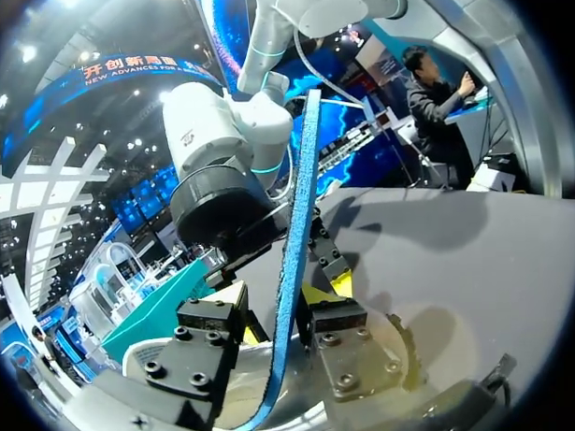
1. Which is farther from the spot the photo was taken from, the insole @ (x=292, y=269) or pixel (x=160, y=193)?
A) pixel (x=160, y=193)
B) the insole @ (x=292, y=269)
A
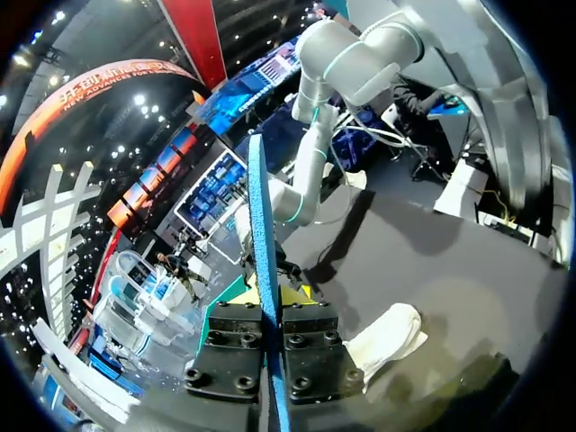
2. Which is farther from the spot the photo was taken from, pixel (x=427, y=269) or the sneaker @ (x=387, y=337)?
A) pixel (x=427, y=269)
B) the sneaker @ (x=387, y=337)
A
